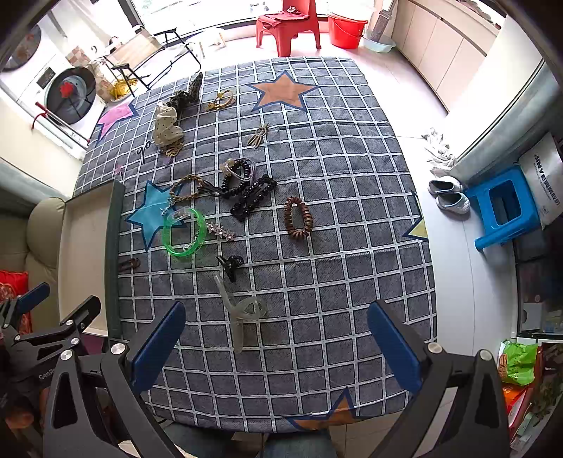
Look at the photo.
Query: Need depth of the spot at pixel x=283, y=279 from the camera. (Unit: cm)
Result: 29.3 centimetres
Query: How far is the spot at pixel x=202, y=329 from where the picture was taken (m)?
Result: 0.285 metres
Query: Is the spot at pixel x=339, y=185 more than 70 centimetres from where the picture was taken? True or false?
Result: False
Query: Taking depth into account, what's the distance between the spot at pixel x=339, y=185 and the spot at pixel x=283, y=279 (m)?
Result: 0.165 metres
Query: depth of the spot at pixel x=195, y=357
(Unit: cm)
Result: 27.6 centimetres
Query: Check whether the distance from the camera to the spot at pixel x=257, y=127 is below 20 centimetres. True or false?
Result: False
